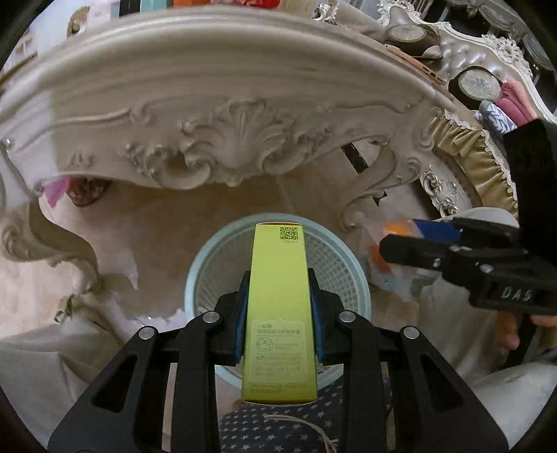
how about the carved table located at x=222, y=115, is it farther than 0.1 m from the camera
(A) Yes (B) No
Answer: A
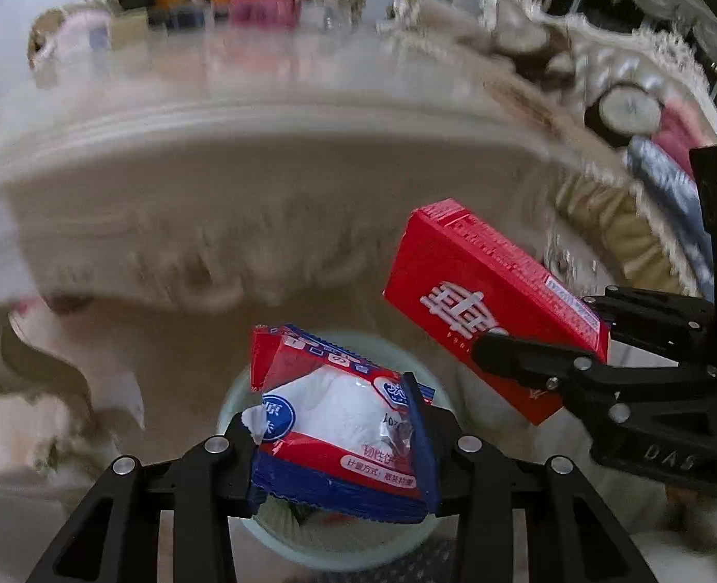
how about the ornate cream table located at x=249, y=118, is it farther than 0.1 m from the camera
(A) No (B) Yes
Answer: B
